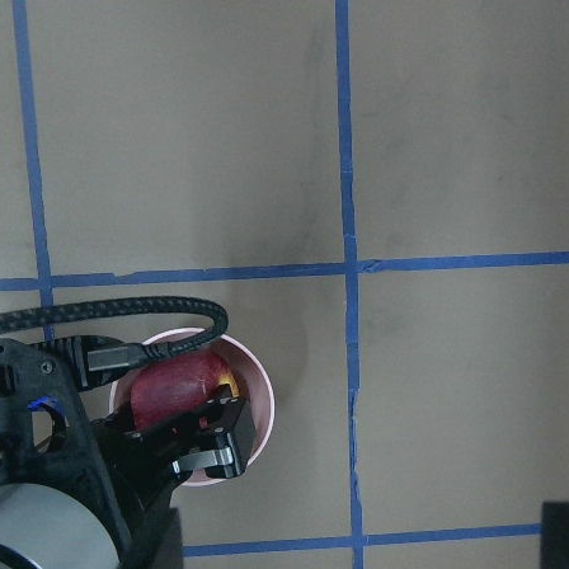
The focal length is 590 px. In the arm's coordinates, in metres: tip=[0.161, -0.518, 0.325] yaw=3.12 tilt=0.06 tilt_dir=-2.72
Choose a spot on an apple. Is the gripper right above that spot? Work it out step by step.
Apple: at (174, 386)
Spot straight below the gripper: (310, 347)
Offset right in the picture: about -0.097 m
Offset up in the picture: about -0.014 m
Picture right, in the arm's axes = (cos(yaw), sin(yaw)) = (cos(3.12), sin(3.12)) = (-1.000, 0.022)
Picture up, in the arm's axes = (-sin(yaw), cos(yaw)) = (-0.022, -1.000)
Move = offset right * picture right + offset up * picture up = -0.097 * (-1.000, 0.022) + (-0.014) * (-0.022, -1.000) = (0.097, 0.012) m
New position = tip + move = (0.161, -0.518) + (0.097, 0.012) = (0.258, -0.506) m
Distance to move = sqrt(0.097^2 + 0.012^2) = 0.098 m
Lined up (within 0.02 m)? 0.098 >= 0.02, so no
